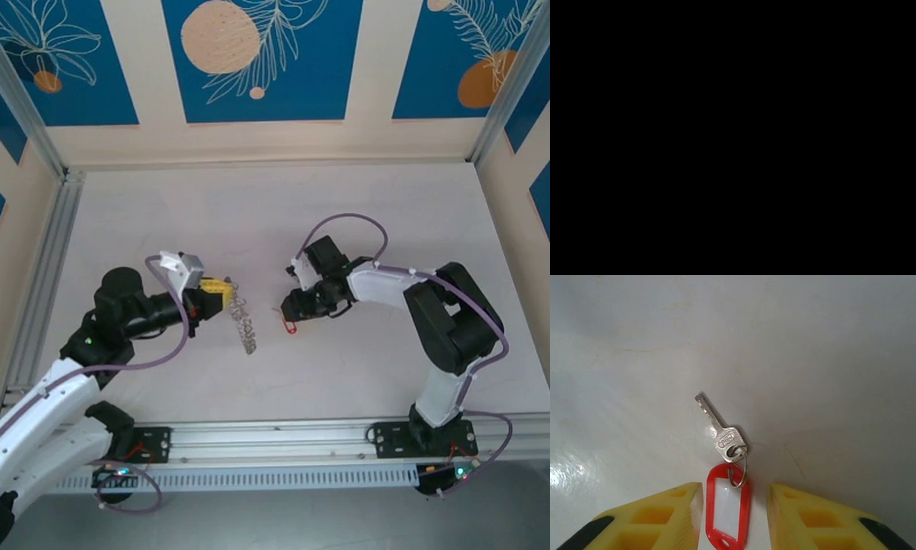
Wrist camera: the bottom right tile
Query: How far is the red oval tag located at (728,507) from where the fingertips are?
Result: Approx. 0.014 m
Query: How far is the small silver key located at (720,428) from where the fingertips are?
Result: Approx. 0.029 m
